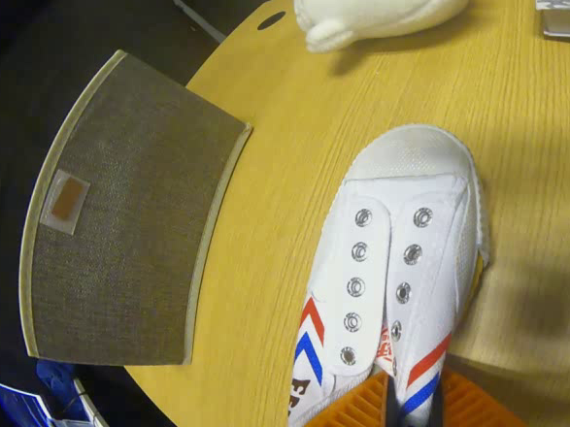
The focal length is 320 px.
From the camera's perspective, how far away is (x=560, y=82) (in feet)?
0.47

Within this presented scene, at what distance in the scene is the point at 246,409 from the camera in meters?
0.22

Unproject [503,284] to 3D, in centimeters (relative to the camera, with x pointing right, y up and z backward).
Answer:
(10.9, -4.2, -13.0)

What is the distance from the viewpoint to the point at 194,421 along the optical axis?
25.9 cm

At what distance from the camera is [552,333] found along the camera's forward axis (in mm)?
103

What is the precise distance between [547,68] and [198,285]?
361mm

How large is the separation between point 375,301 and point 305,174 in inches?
6.05

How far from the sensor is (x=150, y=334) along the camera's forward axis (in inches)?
9.80

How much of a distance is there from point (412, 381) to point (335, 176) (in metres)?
0.17

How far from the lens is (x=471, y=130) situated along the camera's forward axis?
0.18 metres

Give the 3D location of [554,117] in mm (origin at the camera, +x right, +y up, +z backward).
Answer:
(160, 79, -140)

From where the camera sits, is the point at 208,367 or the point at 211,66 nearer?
the point at 208,367

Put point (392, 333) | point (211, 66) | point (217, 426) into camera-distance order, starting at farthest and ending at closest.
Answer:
point (211, 66) → point (217, 426) → point (392, 333)

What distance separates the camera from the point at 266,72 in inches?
15.12

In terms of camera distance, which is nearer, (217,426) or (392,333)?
(392,333)

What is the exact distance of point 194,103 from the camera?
0.27 meters

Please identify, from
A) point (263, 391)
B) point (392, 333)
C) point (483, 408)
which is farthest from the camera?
point (263, 391)

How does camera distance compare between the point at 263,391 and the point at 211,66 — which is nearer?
the point at 263,391

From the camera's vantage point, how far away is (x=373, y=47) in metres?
0.28

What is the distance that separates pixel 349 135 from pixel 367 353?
0.19 metres

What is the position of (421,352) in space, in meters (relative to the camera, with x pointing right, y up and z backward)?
(0.047, -0.059, -0.098)

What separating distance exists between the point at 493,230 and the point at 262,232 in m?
0.17

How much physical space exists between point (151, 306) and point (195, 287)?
0.168ft
